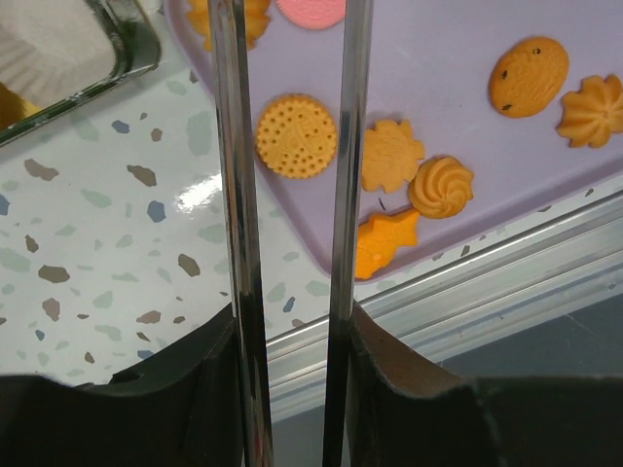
1. In the camera image, the white paper cup is present on which side of the round orange cookie: right or left?
left
2. Which way would you flick the round orange cookie, right or left from the camera's view, to widen its gap to the white paper cup?
right
